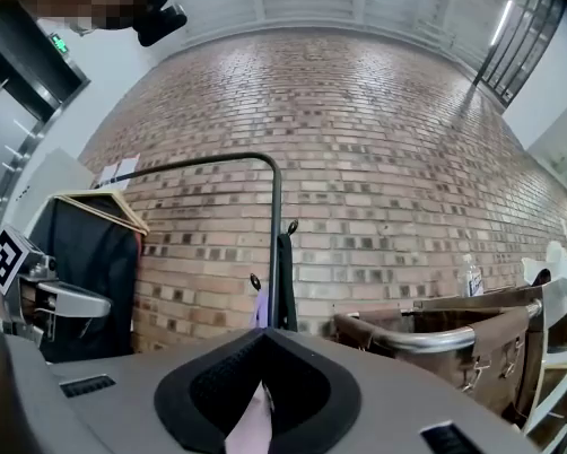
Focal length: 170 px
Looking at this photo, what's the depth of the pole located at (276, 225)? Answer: The camera is 42.2 cm from the pole located at (276, 225).
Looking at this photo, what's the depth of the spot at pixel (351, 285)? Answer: The camera is 57.4 cm from the spot at pixel (351, 285).
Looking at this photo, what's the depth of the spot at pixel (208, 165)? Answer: The camera is 81.2 cm from the spot at pixel (208, 165).
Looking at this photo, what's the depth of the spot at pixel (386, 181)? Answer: The camera is 73.5 cm from the spot at pixel (386, 181).
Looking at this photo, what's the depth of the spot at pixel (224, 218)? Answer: The camera is 69.1 cm from the spot at pixel (224, 218).
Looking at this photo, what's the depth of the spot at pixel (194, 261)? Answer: The camera is 62.5 cm from the spot at pixel (194, 261).
